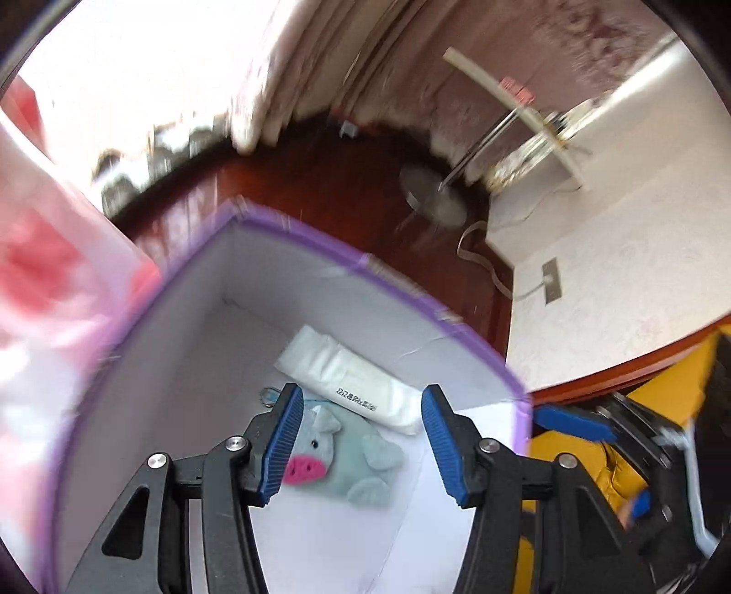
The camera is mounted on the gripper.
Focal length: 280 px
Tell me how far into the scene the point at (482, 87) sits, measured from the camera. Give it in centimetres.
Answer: Maybe 94 cm.
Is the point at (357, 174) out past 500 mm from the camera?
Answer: Yes.
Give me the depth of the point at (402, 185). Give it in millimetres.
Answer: Maybe 1280 mm.
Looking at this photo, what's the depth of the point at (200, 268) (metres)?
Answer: I'd say 0.14 m.
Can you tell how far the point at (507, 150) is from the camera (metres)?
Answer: It's about 1.21 m away.
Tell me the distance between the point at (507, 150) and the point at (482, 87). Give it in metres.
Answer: 0.40 m
